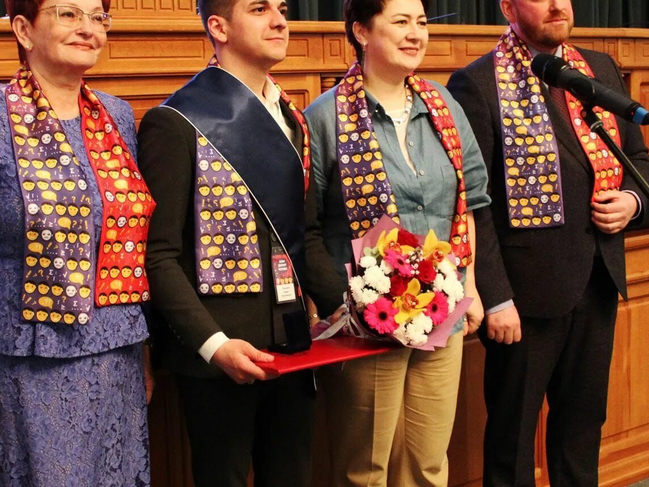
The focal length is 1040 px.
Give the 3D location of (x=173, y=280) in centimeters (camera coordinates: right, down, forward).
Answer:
(-28, 7, 193)

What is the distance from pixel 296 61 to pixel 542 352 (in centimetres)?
114

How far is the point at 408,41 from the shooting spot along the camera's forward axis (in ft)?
7.49

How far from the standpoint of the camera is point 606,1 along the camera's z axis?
729cm

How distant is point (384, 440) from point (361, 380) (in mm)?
147

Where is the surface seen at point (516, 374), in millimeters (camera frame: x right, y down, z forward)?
(480, 328, 2616)

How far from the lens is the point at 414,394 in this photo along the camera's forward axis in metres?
2.33

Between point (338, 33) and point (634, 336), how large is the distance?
52.9 inches

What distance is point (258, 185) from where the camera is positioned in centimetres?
202

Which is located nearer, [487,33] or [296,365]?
[296,365]

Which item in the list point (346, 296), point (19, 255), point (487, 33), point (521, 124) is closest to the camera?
point (19, 255)

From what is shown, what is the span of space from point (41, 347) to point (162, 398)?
0.60 meters

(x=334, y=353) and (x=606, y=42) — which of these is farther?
(x=606, y=42)

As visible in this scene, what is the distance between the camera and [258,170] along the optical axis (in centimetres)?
202

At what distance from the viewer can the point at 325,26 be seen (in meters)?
3.18

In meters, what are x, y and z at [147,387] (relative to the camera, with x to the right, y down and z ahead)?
(-0.35, 0.29, 2.09)

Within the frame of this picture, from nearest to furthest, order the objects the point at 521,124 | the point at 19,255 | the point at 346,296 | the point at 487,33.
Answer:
the point at 19,255 < the point at 346,296 < the point at 521,124 < the point at 487,33

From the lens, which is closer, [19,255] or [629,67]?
[19,255]

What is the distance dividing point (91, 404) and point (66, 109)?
1.77 ft

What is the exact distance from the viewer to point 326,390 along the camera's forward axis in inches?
92.6

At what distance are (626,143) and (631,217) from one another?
0.70ft

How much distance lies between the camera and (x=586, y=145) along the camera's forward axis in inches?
103

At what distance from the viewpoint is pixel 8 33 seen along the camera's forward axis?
8.52 ft
